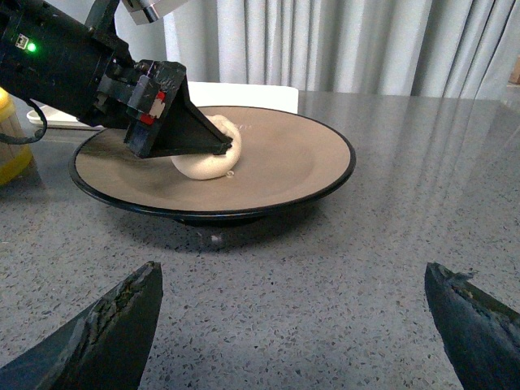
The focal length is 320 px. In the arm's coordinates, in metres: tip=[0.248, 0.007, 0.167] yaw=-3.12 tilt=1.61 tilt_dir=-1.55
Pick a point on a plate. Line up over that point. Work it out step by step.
Plate: at (292, 158)
Spot straight below the gripper: below the picture
Gap right in the picture ≈ 0.019 m
Gap up in the picture ≈ 0.204 m
Picture right, in the arm's axes = (cos(yaw), sin(yaw)) = (cos(-3.12), sin(-3.12)) = (-1.000, -0.022)
Picture up, in the arm's axes = (-sin(yaw), cos(yaw)) = (0.022, -1.000)
Move = gap right * picture right + gap up * picture up = 0.019 * (-1.000, -0.022) + 0.204 * (0.022, -1.000) = (-0.015, -0.204) m
Goal = tip + move = (0.248, 0.007) + (-0.015, -0.204) = (0.233, -0.197) m
Distance to move = sqrt((-0.015)^2 + (-0.204)^2) = 0.205 m
Lined up already (within 0.02 m)? 0.205 >= 0.02, so no
